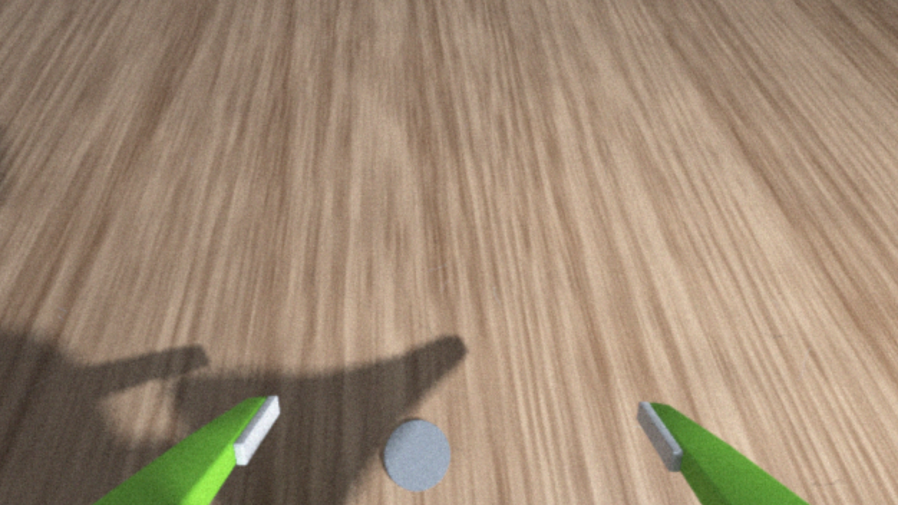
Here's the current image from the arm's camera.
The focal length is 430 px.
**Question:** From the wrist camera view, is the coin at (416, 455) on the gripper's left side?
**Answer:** yep

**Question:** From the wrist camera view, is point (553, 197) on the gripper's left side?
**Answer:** nope

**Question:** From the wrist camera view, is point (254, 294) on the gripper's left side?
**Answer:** yep

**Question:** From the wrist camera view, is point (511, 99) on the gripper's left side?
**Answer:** nope

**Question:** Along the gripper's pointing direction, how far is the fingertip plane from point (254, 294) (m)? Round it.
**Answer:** approx. 0.06 m

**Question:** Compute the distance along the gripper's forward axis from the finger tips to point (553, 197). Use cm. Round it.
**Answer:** approx. 13 cm

